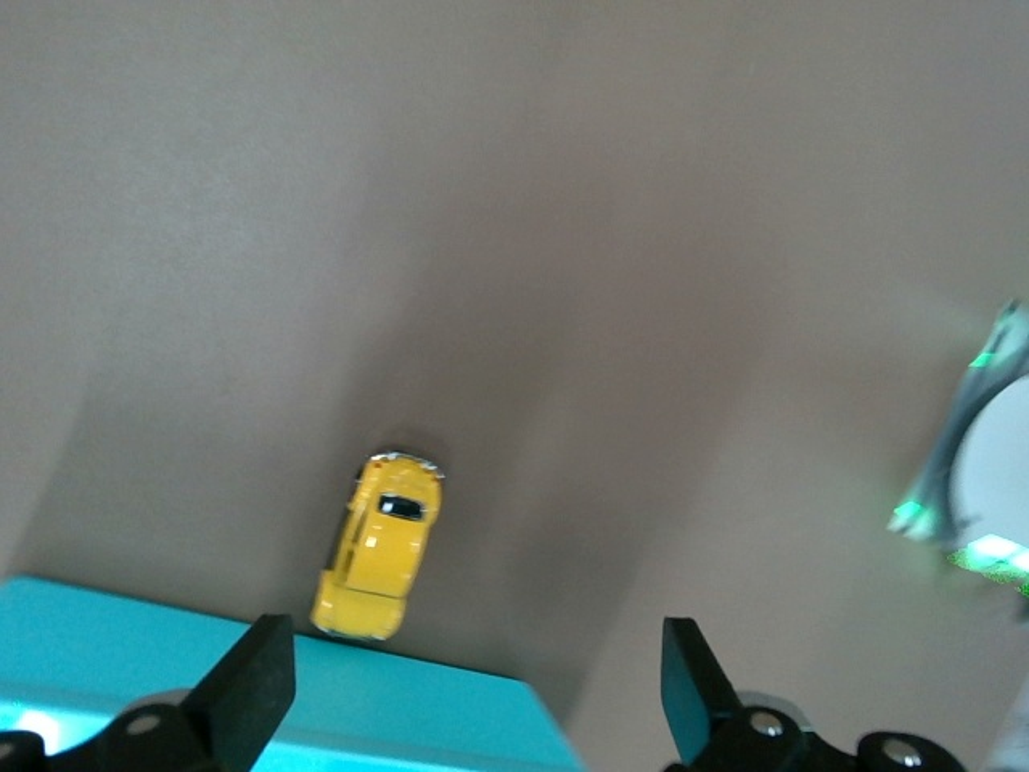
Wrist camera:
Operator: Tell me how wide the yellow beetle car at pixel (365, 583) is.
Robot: 0.042 m
